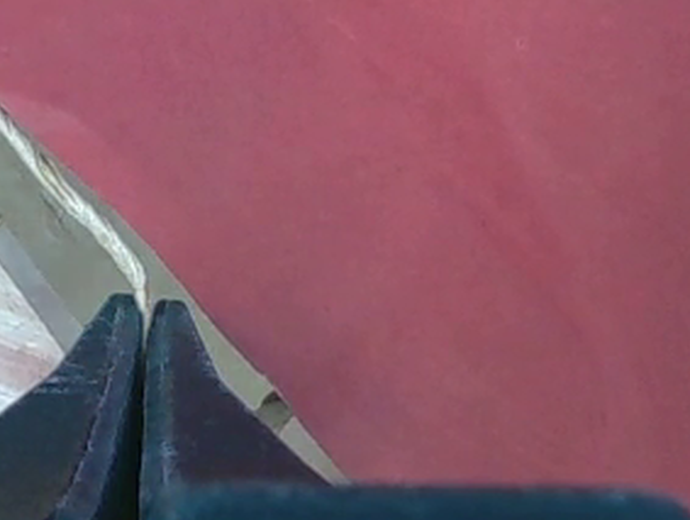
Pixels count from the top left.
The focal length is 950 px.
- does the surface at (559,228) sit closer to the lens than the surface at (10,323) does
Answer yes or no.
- yes
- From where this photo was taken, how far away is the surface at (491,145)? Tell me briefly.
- The estimated depth of the surface at (491,145) from the camera is 18.4 cm.
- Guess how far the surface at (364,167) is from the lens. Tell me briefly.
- The z-distance from the camera to the surface at (364,167) is 17.5 cm.
